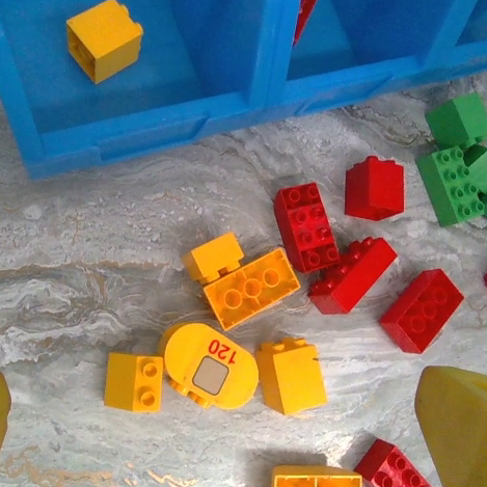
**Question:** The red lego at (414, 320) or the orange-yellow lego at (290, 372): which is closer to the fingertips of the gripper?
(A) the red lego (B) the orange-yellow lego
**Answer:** B

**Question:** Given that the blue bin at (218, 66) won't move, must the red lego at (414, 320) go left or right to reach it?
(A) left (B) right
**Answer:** A

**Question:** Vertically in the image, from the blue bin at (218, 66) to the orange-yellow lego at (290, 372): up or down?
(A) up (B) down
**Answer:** B

